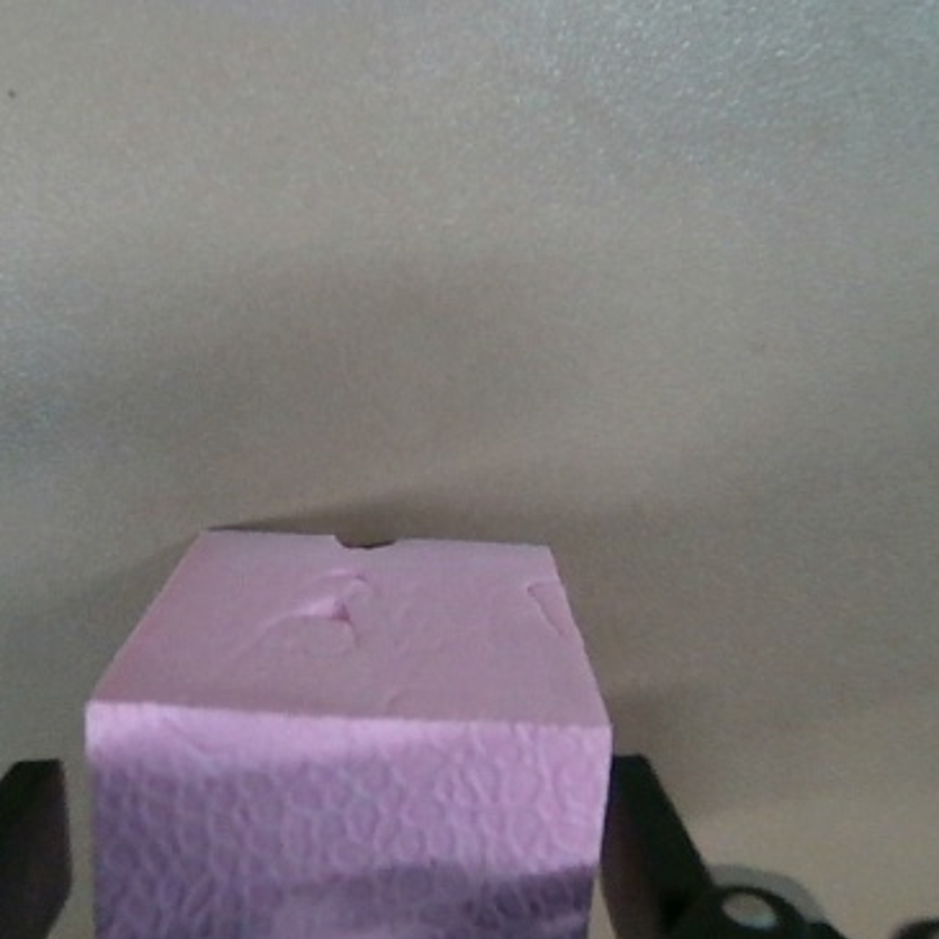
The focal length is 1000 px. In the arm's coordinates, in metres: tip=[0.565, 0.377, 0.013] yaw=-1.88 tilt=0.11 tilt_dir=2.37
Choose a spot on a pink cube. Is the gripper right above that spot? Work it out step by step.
Pink cube: at (348, 811)
Going straight down, the gripper lands at: (333, 778)
Error right in the image ≈ 0.007 m
Error up in the image ≈ 0.024 m, after correcting for the viewing angle (in raw pixels, the point is below the landing spot)
Image right, in the arm's axes = (cos(yaw), sin(yaw)) = (cos(-1.88), sin(-1.88)) = (-0.304, -0.953)
Image up, in the arm's axes = (-sin(yaw), cos(yaw)) = (0.953, -0.304)
Move = error right · image right + error up · image up = 0.007 · (-0.304, -0.953) + 0.024 · (0.953, -0.304) = (0.021, -0.014) m
New position = tip + move = (0.565, 0.377) + (0.021, -0.014) = (0.586, 0.363) m
Distance to move = √(0.021² + (-0.014)²) = 0.025 m
Lined up (within 0.02 m)? 0.025 ≥ 0.02, so no
